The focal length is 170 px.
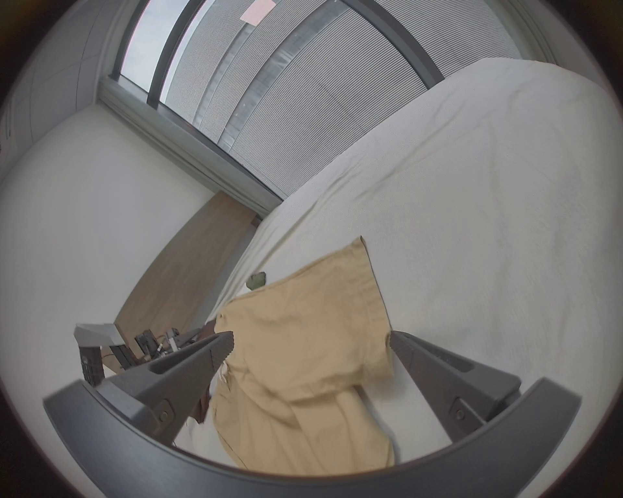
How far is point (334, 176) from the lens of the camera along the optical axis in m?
0.663

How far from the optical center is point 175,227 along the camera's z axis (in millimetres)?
1016

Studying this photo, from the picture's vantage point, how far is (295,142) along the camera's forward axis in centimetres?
105.4

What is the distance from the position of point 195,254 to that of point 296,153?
992 mm

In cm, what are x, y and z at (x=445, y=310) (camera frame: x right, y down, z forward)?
(12.9, 5.8, 12.8)

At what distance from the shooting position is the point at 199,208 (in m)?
1.204

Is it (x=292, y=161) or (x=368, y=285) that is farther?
(x=292, y=161)

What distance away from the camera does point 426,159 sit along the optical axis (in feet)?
0.898

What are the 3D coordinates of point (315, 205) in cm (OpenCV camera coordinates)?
(1.9, -16.2, 60.5)

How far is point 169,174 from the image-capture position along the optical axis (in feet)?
3.566

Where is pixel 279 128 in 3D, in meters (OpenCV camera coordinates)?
(-0.219, -0.843, 1.001)

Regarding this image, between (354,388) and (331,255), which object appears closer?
(354,388)

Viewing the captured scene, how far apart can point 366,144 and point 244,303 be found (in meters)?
0.760

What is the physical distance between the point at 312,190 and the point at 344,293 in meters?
0.657

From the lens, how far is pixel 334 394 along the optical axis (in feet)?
0.443

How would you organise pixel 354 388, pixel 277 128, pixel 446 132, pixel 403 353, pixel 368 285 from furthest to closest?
1. pixel 277 128
2. pixel 446 132
3. pixel 368 285
4. pixel 354 388
5. pixel 403 353

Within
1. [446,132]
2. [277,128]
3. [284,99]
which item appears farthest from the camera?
[277,128]

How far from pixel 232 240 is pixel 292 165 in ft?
2.369

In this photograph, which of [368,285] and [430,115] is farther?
[430,115]

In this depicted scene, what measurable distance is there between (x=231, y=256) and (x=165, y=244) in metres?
0.483

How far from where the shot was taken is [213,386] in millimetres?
356

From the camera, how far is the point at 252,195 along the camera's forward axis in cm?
128.1

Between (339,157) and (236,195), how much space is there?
888 millimetres
